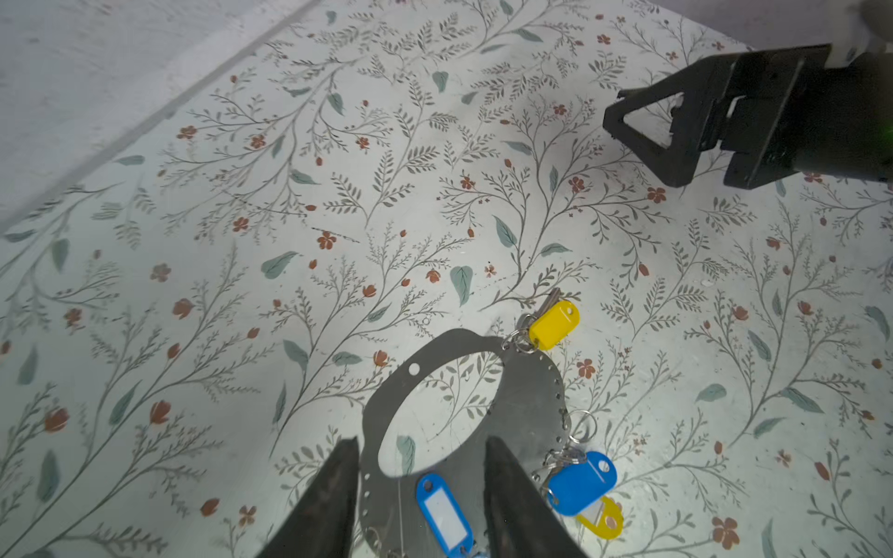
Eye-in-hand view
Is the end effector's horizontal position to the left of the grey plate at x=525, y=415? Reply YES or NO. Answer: YES.
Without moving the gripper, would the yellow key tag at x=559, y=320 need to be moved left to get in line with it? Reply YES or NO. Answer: YES.
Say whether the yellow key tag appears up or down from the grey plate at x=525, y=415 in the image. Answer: up
